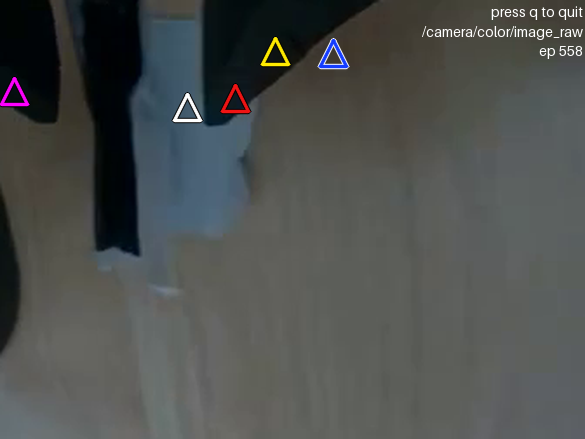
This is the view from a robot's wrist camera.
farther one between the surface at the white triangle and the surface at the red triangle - The surface at the white triangle
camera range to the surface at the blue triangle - 142 mm
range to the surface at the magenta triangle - 78 mm
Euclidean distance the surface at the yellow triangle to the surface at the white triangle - 56 mm
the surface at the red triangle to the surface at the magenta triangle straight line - 35 mm
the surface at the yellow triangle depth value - 72 mm
